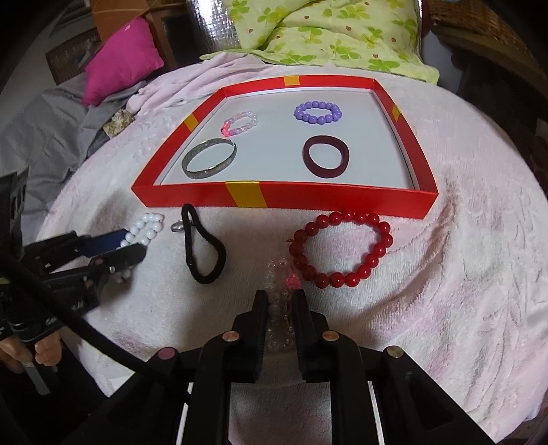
Of the spot at <300, 266> and the spot at <252, 359>, the more distant from the viewpoint is the spot at <300, 266>.
Looking through the camera, the spot at <372, 159> is about 0.17 m away.
The camera depth at the spot at <217, 190> is 0.15 m.
